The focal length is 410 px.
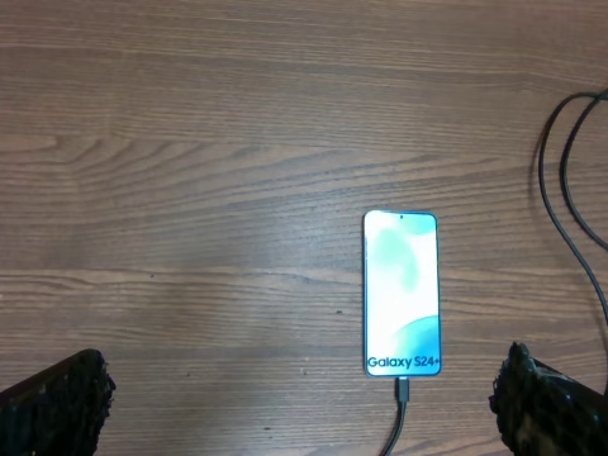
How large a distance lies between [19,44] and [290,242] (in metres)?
0.32

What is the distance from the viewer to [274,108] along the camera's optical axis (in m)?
0.42

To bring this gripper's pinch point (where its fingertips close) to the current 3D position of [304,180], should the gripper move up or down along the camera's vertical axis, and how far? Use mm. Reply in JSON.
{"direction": "up", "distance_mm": 81}

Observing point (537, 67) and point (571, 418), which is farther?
point (537, 67)

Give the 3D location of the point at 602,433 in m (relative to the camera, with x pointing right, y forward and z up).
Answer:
(0.047, 0.064, -0.033)

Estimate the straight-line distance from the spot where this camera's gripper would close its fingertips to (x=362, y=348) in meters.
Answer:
0.32

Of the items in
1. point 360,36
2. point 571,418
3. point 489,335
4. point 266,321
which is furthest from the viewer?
point 360,36

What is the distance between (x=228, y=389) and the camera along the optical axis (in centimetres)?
37.4

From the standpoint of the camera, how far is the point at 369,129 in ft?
1.41

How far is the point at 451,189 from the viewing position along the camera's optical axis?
43.1 cm

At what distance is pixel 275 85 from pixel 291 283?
0.20 meters

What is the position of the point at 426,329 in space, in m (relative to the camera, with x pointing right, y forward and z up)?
(0.119, 0.397, -0.099)

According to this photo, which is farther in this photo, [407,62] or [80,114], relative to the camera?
[407,62]

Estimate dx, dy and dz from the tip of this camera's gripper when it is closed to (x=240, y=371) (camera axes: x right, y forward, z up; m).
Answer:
(-0.059, 0.282, -0.098)

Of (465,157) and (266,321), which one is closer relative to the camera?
(266,321)

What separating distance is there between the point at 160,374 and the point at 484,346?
1.032ft

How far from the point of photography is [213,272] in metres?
0.39

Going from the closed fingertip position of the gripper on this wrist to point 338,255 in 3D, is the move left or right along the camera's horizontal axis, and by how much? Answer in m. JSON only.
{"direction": "right", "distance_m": 0.034}

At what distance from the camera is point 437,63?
45.1cm

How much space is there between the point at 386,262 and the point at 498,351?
5.84 inches

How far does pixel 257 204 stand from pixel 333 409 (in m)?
0.21

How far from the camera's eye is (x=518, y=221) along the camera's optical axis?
436mm

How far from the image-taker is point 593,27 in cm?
48.6

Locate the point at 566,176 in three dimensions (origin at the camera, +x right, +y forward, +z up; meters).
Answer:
(0.294, 0.452, 0.057)

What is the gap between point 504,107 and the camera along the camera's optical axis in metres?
0.45

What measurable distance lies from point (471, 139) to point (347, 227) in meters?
0.17

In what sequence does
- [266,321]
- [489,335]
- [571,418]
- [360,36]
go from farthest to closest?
[360,36]
[489,335]
[266,321]
[571,418]
